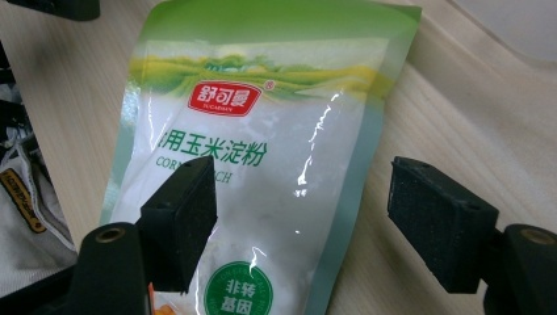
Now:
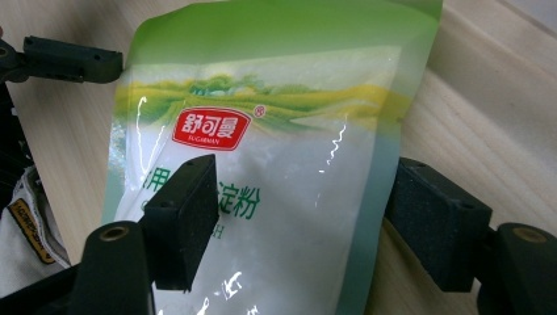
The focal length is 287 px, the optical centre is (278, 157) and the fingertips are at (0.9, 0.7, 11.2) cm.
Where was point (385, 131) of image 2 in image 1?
[372, 104]
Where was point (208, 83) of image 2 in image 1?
[222, 61]
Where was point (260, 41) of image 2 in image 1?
[271, 28]
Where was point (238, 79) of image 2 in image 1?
[250, 59]
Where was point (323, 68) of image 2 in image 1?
[325, 53]
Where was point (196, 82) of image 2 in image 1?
[211, 59]
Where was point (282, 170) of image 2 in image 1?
[287, 128]
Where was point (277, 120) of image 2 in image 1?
[284, 92]
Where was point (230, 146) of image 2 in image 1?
[242, 112]
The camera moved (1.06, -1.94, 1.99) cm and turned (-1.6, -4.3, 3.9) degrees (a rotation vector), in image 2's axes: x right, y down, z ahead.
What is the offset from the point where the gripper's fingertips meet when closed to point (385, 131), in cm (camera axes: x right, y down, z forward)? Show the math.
Same point in image 1: (372, 104)
Lens distortion: small
With the camera's turn undone = (372, 104) rotated by (1.6, 4.3, -3.9) degrees = (393, 87)
Parallax in y = 87 − 131 = -44 px
Pixels from centre = 87 − 157 = -70 px
Depth = (focal length × move down − pixels from centre × move ahead) / parallax = (287 × (-1.94) − (-70) × 1.99) / (-44) = (-556.78 − (-139.3)) / (-44) = -417.48 / (-44) = 9.5 cm
Right of the camera = (x − centre x) × depth / focal length = (385 − 278) × 9.5 / 287 = 3.5 cm
Down from the camera = (y − centre y) × depth / focal length = (131 − 157) × 9.5 / 287 = -0.9 cm
From the fingertips = (right, down, depth) − fingertips = (3.5, -0.9, 9.5) − (0.9, 0.7, 11.2) = (2.6, -1.6, -1.7) cm
Between the fingers? no
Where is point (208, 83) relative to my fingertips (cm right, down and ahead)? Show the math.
Same point in image 1: (222, 61)
Lens distortion: small
With the camera's turn undone = (222, 61) rotated by (1.6, 4.3, -3.9) degrees = (237, 57)
Parallax in x = 237 − 208 = 29 px
Pixels from centre = 237 − 278 = -41 px
Depth = (focal length × move right − pixels from centre × move ahead) / parallax = (287 × 1.06 − (-41) × 1.99) / 29 = (304.22 − (-81.59)) / 29 = 385.81 / 29 = 13.3 cm
Right of the camera = (x − centre x) × depth / focal length = (208 − 278) × 13.3 / 287 = -3.2 cm
Down from the camera = (y − centre y) × depth / focal length = (83 − 157) × 13.3 / 287 = -3.4 cm
From the fingertips = (right, down, depth) − fingertips = (-3.2, -3.4, 13.3) − (0.9, 0.7, 11.2) = (-4.1, -4.1, 2.1) cm
Between the fingers? no
